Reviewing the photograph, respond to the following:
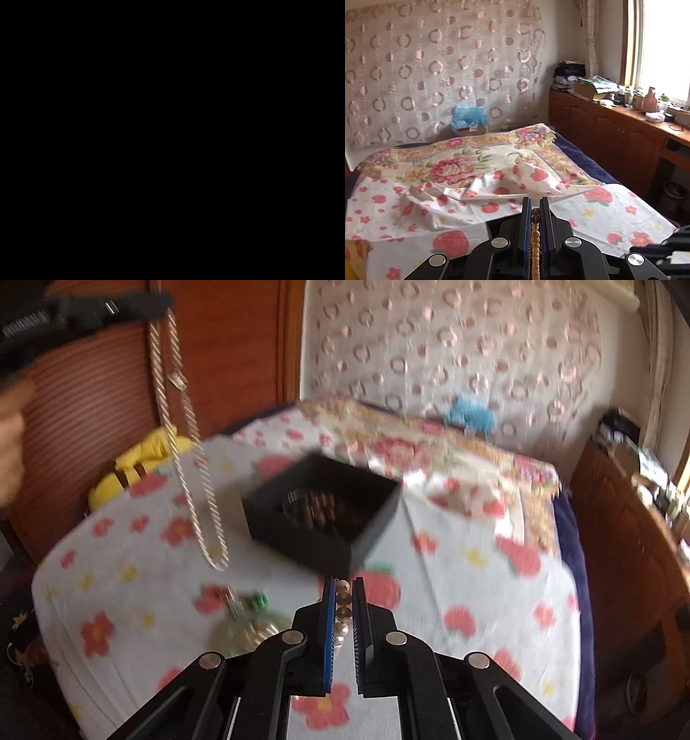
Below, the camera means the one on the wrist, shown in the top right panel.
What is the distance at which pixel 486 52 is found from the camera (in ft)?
6.353

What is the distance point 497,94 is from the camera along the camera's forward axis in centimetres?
215.2

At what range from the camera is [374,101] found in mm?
1632

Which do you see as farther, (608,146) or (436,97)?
(436,97)

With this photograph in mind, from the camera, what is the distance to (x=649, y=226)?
14.34 inches

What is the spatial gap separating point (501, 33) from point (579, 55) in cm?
98.2

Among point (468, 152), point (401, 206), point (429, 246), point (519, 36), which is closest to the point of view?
point (429, 246)

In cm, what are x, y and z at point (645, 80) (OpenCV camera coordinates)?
(129.3, -64.4, 170.3)

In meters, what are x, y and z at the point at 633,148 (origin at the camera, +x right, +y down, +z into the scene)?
(0.894, 0.053, 1.378)

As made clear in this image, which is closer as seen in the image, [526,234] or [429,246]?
[526,234]

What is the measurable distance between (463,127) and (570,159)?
3.910 feet

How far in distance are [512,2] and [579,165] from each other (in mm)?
1818

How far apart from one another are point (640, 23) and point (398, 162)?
8.132ft

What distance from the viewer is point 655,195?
1.349 metres

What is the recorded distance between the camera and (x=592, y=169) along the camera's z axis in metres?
1.122

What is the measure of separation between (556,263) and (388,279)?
0.379 meters

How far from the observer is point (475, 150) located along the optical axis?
1.333m

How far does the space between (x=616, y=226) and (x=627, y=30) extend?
1979mm

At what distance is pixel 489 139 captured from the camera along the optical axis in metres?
1.456

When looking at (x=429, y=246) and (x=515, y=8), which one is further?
(x=515, y=8)

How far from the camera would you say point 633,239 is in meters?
0.339

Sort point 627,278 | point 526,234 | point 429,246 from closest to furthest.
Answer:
point 627,278, point 526,234, point 429,246

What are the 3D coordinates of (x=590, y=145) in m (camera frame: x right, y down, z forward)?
(0.699, 0.052, 1.849)
